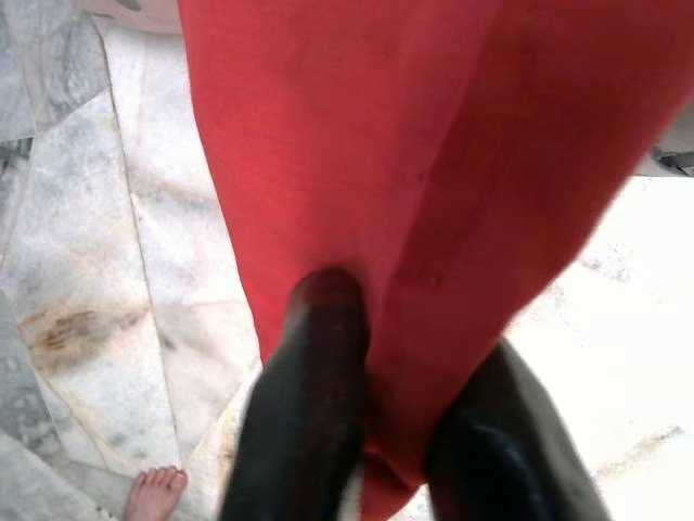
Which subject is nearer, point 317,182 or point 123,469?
point 317,182

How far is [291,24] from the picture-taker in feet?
0.266

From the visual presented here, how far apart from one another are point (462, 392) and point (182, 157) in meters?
0.707

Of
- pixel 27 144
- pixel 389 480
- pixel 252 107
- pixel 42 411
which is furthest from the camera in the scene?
pixel 42 411

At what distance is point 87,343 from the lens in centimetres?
76.2

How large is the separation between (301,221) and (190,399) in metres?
0.756

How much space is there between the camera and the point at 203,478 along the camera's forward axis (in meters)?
0.783

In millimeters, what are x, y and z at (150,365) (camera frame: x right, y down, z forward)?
(-343, 182, 759)

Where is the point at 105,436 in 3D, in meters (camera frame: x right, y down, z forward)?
(-0.439, 0.319, 0.790)

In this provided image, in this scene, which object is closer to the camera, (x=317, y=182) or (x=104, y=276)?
(x=317, y=182)

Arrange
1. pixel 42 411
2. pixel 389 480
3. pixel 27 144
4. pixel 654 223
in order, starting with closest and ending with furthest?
1. pixel 389 480
2. pixel 654 223
3. pixel 27 144
4. pixel 42 411

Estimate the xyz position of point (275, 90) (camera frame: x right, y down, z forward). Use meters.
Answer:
(-0.015, -0.034, 0.088)

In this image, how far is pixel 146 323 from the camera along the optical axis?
0.746m

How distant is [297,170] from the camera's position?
0.306ft

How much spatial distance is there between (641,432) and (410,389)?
754mm

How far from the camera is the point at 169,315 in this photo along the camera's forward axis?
73.9cm

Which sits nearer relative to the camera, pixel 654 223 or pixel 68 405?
pixel 654 223

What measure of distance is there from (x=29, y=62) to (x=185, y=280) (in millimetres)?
409

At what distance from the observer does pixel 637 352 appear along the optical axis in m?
0.626

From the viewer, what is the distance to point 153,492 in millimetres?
779

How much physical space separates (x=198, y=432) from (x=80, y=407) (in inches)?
8.70

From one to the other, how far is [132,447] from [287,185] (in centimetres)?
86.5

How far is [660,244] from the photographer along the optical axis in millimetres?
599
